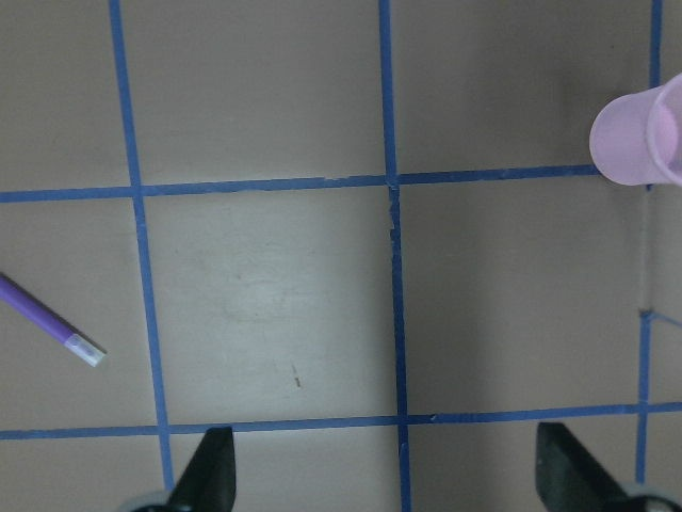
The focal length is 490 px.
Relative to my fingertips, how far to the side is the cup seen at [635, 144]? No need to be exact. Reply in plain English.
Seen from the wrist camera, the cup seen at [635, 144] is offset from the fingertips by 21 cm to the right.
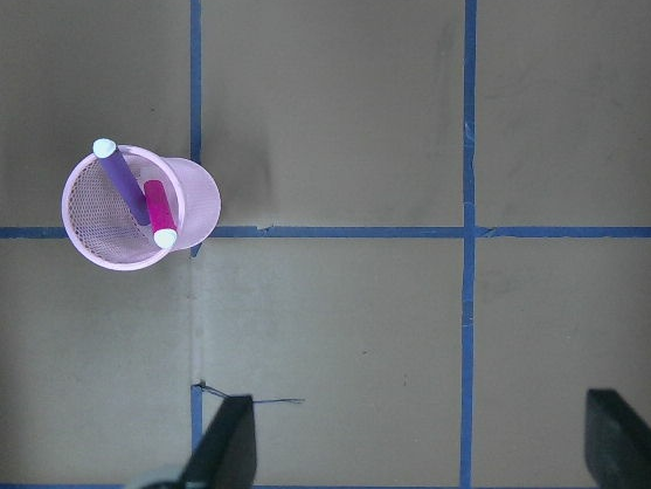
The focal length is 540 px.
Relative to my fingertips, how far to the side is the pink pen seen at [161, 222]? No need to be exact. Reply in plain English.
Seen from the wrist camera, the pink pen seen at [161, 222] is offset from the fingertips by 16 cm to the left.
